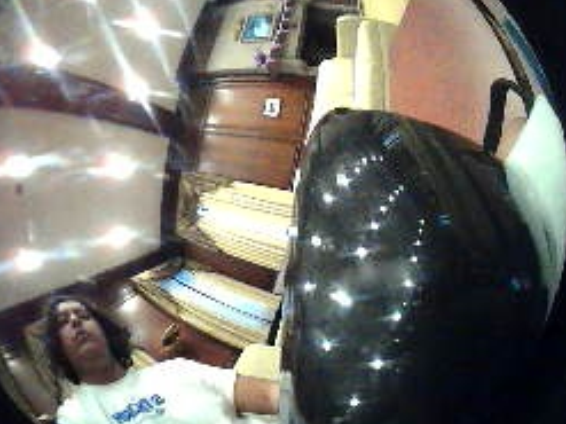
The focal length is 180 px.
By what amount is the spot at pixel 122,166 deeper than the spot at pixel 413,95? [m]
Something like 2.12 m.
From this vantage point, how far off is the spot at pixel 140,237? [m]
The camera is 3.30 m from the spot at pixel 140,237.
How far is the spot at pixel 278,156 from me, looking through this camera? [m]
Roughly 3.36 m.
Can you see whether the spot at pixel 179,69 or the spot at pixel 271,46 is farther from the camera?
The spot at pixel 179,69 is the farther one.
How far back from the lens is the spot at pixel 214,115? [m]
3.42 m from the camera.
